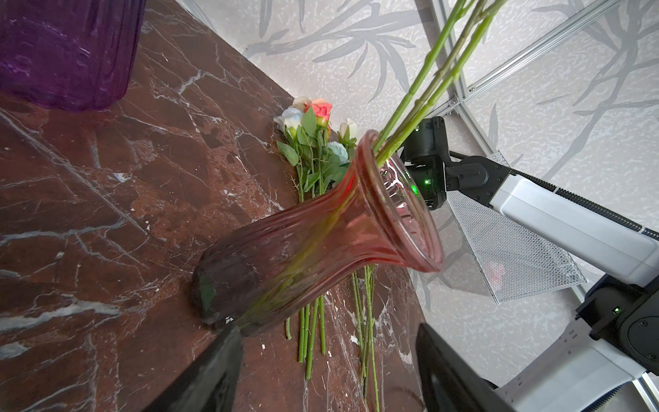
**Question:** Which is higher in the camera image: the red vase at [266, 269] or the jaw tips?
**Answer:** The red vase at [266, 269] is higher in the camera image.

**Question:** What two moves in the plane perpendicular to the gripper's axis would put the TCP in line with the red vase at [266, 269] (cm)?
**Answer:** Move the gripper 4.8 cm to the left and 3.8 cm down.

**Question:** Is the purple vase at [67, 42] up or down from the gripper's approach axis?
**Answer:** The gripper should go up.

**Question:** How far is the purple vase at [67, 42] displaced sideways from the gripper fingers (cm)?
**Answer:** It comes to 18.9 cm to the left.

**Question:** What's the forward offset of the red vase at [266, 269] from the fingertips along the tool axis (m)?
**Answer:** Around 0.083 m to go.

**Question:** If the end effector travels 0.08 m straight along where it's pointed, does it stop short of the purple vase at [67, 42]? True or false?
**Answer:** true

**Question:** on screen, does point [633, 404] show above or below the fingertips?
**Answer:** In the picture, point [633, 404] is below the fingertips.

